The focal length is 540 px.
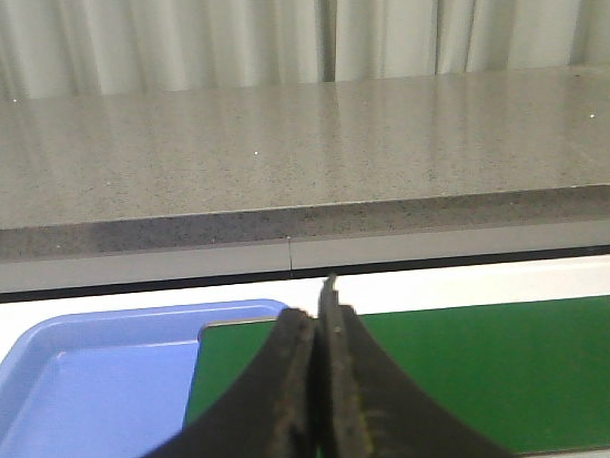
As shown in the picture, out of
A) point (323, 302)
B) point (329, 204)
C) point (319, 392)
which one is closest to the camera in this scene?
point (319, 392)

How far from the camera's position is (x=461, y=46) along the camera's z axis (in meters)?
1.137

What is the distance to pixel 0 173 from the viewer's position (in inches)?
29.75

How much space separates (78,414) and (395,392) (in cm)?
46.2

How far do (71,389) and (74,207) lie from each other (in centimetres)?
22.2

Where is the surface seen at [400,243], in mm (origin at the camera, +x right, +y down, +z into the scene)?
(111, 17, 628)

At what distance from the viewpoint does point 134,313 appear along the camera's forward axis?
54.7 centimetres

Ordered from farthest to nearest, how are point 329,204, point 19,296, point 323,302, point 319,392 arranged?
point 19,296 > point 329,204 > point 323,302 > point 319,392

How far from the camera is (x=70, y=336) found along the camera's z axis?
1.775 ft

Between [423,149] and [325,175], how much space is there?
0.157 metres

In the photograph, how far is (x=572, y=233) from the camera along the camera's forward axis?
63.5cm

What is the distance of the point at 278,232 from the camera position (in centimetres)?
61.3

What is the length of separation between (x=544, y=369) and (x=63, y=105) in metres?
1.014

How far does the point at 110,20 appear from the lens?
110.1 centimetres

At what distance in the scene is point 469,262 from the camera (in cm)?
64.5

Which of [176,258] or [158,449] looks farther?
[176,258]

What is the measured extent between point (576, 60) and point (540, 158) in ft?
2.142

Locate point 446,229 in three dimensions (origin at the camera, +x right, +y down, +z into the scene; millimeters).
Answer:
(162, 0, 619)

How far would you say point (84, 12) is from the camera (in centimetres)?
108.1

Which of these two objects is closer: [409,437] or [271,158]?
[409,437]

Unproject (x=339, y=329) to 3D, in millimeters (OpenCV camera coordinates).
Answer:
(7, 19, 102)

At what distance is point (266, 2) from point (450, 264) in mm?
717

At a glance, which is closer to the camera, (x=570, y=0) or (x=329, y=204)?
(x=329, y=204)
